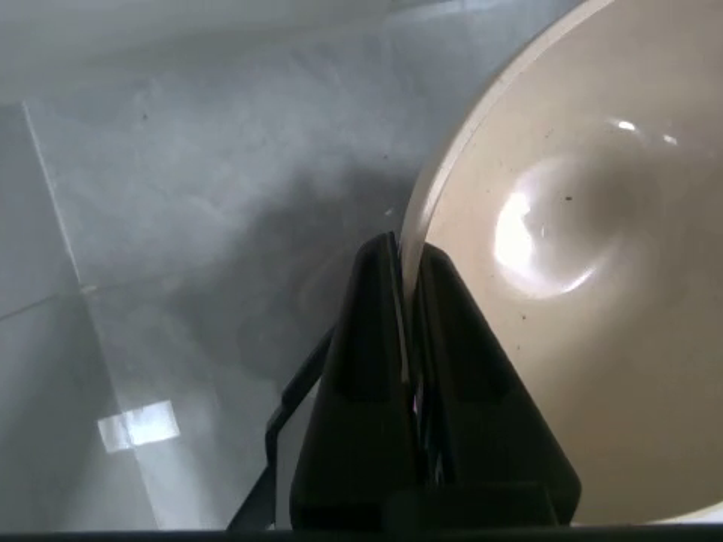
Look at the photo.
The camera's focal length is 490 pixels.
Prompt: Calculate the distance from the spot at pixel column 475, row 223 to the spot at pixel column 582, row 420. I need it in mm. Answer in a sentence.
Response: The direct distance between the spot at pixel column 475, row 223 and the spot at pixel column 582, row 420 works out to 72 mm.

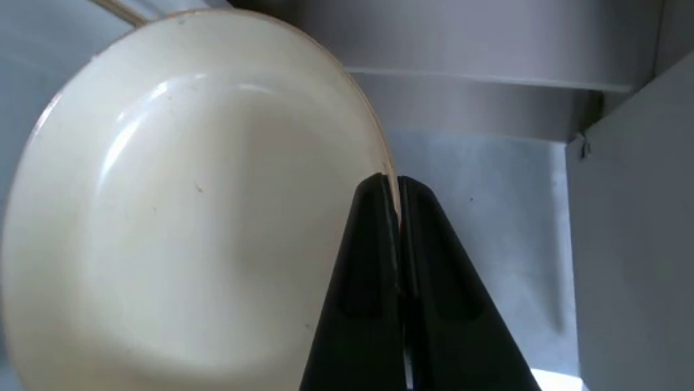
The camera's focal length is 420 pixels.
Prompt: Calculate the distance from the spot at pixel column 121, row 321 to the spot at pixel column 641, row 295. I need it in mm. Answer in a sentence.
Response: The direct distance between the spot at pixel column 121, row 321 and the spot at pixel column 641, row 295 works out to 503 mm.

